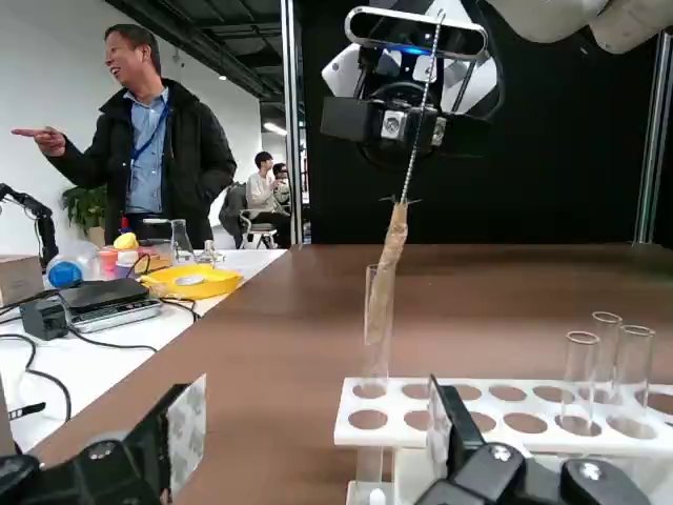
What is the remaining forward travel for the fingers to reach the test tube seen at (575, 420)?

~70 millimetres

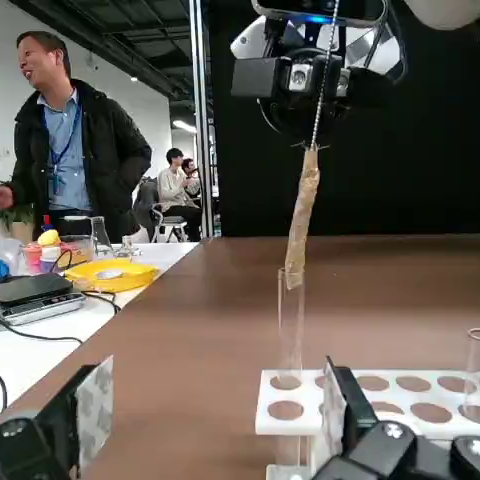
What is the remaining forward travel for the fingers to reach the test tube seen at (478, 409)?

~74 millimetres

